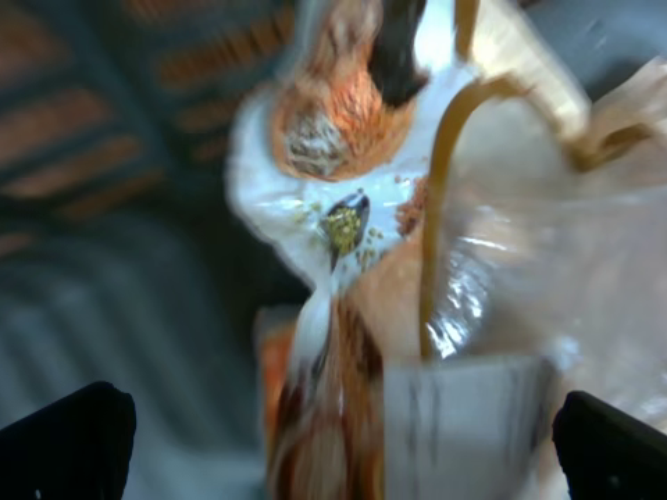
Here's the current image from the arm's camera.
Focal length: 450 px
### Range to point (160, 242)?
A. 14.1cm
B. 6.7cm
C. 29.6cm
A.

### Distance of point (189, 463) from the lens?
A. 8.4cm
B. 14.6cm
B.

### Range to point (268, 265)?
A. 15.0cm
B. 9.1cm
A.

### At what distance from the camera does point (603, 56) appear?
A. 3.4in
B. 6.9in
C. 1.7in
B.

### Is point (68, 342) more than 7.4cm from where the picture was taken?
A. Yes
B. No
A.

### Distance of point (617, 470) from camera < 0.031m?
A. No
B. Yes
A.

